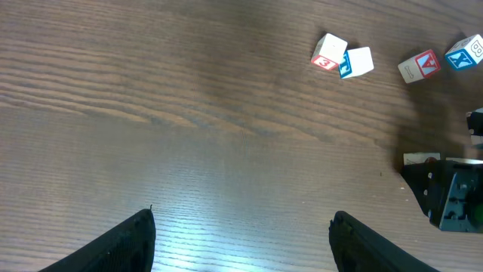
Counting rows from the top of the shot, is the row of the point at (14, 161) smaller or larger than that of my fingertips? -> The row number is smaller for the point at (14, 161).
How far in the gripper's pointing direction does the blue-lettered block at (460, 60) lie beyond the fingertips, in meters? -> Still 0.280 m.
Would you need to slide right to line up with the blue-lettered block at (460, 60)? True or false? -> True
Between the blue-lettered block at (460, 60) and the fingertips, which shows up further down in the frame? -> In the frame, the fingertips appear further down.
